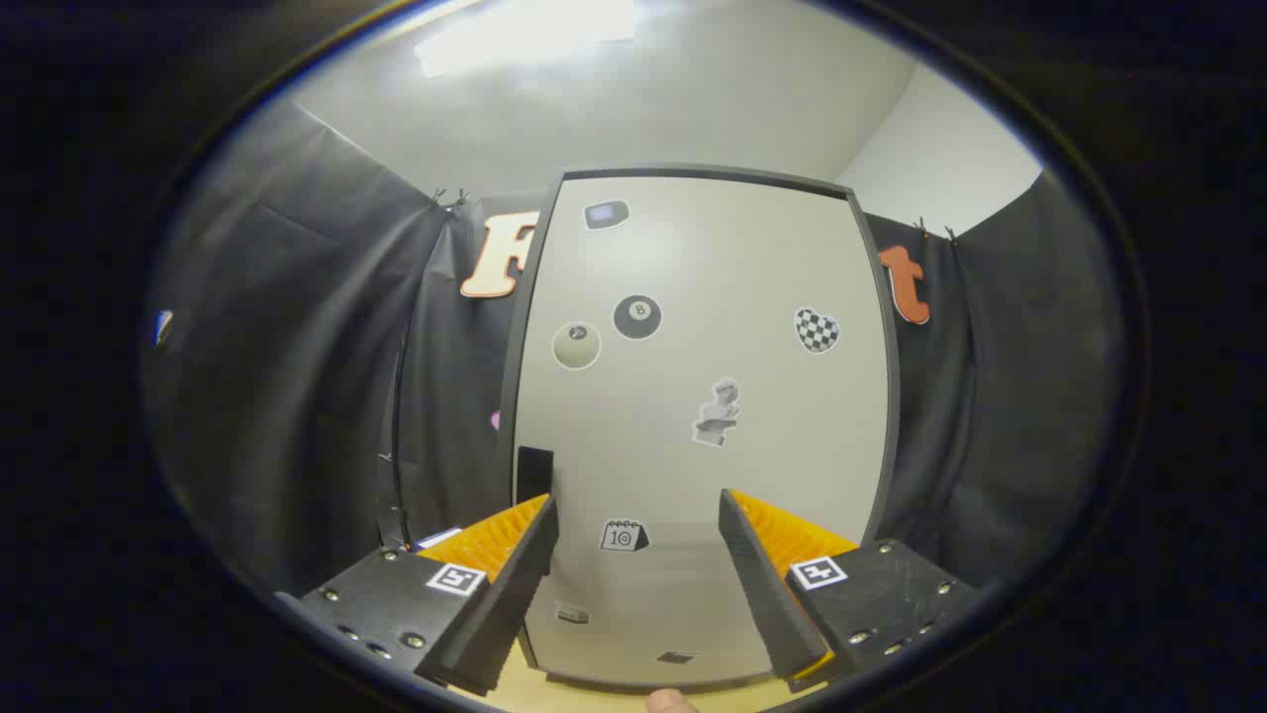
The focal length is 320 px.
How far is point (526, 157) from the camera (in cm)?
150.0
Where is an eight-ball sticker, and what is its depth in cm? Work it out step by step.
Position in the image: (635, 315)
Edge pixels: (613, 316), (661, 316)
Size in pixels = 661 - 613 = 48 px
Actual size: about 4.1 cm
Depth = focal length * actual size / size in pixels = 320 * 4.1 / 48 = 27.3 cm
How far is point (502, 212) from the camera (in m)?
0.843
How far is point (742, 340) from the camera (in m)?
0.262
